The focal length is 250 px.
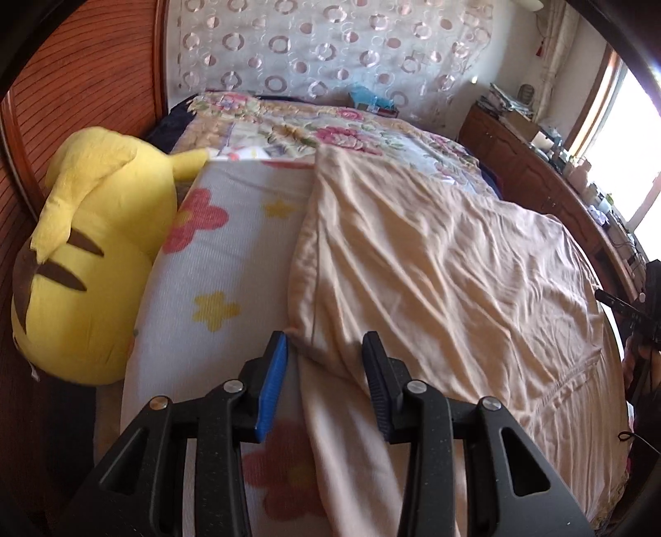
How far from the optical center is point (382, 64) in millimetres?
1238

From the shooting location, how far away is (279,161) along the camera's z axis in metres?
0.214

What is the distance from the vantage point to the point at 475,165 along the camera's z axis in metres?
1.006

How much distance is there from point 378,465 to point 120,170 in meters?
0.391

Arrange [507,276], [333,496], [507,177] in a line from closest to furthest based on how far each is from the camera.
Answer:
[333,496], [507,276], [507,177]

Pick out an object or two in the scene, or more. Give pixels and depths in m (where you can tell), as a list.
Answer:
- white flowered blanket [223,256]: 0.145 m
- big yellow plush toy [91,256]
- beige shirt [434,269]: 0.155 m

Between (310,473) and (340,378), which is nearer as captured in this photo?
(310,473)

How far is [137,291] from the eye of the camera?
25.9 centimetres

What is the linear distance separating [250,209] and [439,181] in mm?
184

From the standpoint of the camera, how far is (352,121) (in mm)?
943

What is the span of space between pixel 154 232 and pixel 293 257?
27.3 cm

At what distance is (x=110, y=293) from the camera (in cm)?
21.6

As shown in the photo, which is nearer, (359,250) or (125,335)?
(359,250)

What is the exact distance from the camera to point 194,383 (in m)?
0.102

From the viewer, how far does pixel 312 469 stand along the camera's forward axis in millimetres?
92

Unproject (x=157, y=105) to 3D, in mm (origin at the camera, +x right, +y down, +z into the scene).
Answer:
(-616, -639, 634)

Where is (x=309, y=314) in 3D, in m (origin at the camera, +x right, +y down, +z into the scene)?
(-0.007, 0.018, 0.122)

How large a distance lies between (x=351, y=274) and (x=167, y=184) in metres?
0.337
